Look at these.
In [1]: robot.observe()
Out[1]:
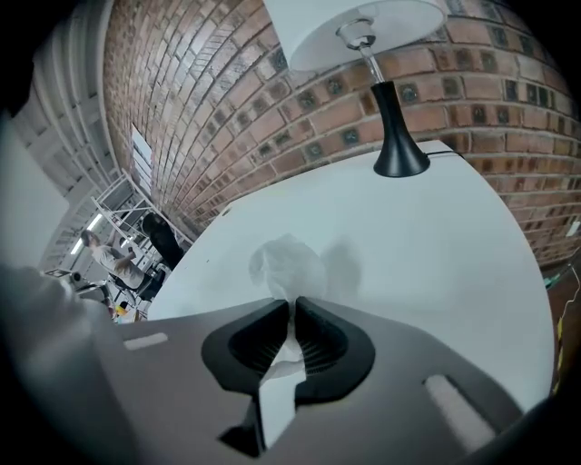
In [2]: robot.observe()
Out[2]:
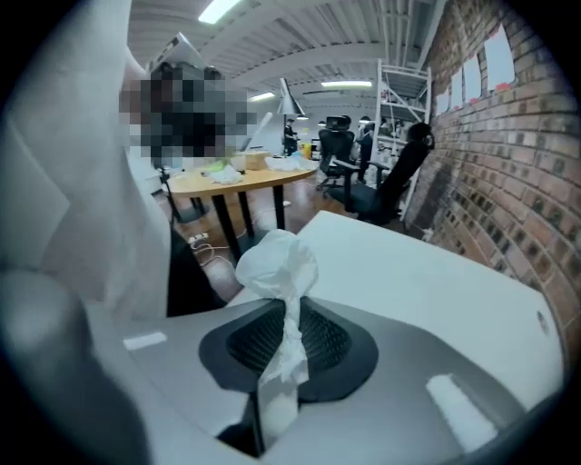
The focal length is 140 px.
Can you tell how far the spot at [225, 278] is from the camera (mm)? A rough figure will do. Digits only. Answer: 1023
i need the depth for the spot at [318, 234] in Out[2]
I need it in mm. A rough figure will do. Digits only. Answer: 195
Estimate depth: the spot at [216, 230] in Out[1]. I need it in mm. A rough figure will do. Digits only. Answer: 438
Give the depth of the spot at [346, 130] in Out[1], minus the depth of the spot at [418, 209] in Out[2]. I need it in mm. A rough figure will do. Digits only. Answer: -842
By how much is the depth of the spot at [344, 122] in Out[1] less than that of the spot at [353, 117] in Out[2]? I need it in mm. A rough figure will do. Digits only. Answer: 3280
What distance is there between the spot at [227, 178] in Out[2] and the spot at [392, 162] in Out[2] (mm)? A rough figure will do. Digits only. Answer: 1957
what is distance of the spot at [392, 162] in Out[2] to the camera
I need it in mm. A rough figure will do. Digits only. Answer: 1450
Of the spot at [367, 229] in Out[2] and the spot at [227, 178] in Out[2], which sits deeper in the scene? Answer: spot at [227, 178] in Out[2]
